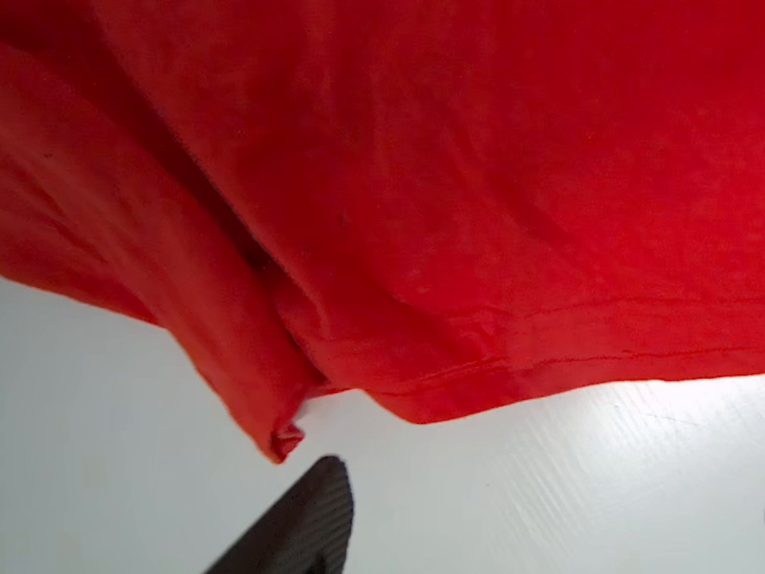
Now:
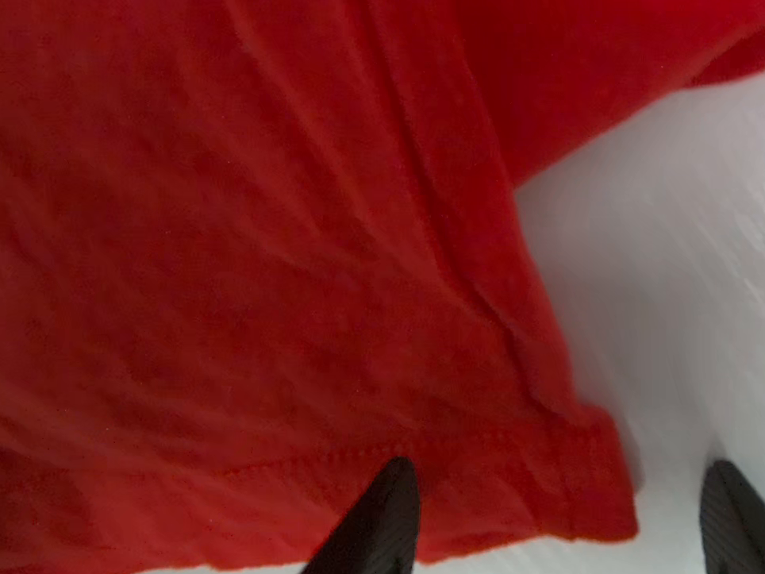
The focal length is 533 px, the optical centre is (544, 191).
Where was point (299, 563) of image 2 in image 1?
[721, 371]
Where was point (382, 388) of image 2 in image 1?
out of view
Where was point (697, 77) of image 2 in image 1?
out of view
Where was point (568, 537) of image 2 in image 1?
out of view
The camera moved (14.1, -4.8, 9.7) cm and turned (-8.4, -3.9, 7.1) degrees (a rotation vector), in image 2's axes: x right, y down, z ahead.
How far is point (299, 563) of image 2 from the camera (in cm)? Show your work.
Match in image 1: (721, 371)
Lens distortion: small, but non-square pixels can throw off triangulation
Depth: about 11.2 cm
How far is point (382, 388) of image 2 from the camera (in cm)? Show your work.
Match in image 1: out of view, so can't triangulate
Depth: about 9.0 cm
